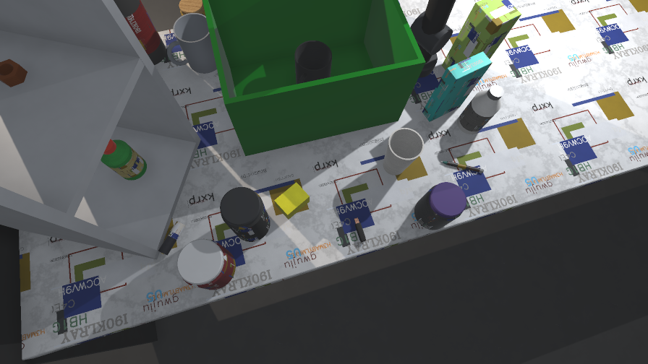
### Not the pixel distance, the real one: how far is the point at (100, 180) from the block seen at (292, 201)? (Unit: millimetres)
423

### how far away is the box seen at (483, 30) from the cup seen at (403, 148)
(Unit: millimetres)
300

### Of the cup seen at (403, 148) and the point at (276, 362), which sits deeper in the scene?
point at (276, 362)

